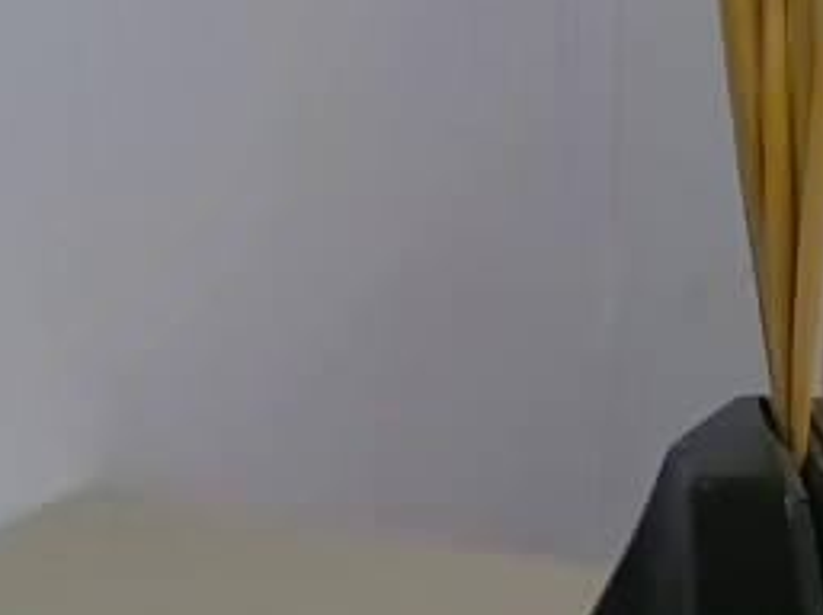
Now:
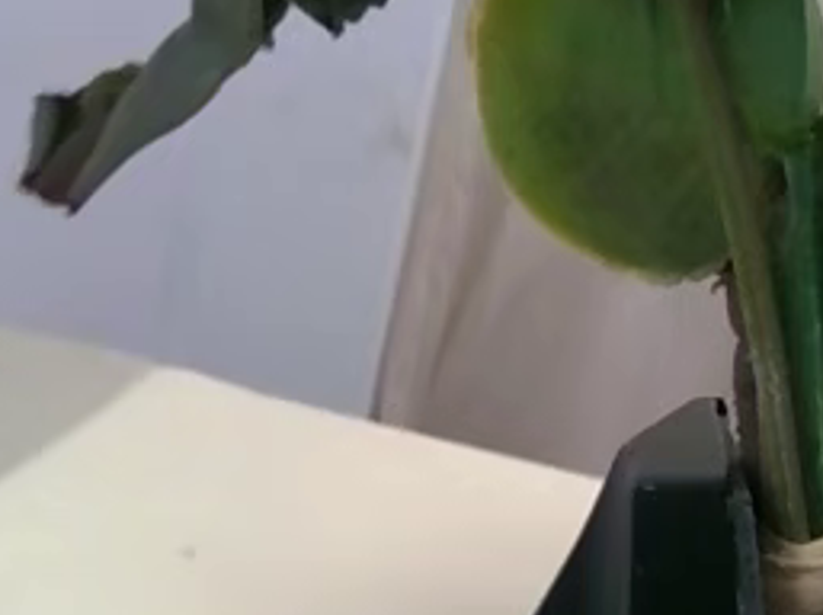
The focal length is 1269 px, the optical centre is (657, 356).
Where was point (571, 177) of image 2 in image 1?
moved
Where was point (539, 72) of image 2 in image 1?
moved
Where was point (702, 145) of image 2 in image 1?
moved
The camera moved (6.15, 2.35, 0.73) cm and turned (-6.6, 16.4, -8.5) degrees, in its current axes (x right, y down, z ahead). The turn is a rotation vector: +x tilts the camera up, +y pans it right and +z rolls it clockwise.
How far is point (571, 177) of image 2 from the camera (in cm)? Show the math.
In image 1: it moved, so can't triangulate
Depth ≈ 8.5 cm
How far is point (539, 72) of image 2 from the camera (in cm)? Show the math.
In image 1: it moved, so can't triangulate
Depth ≈ 8.5 cm
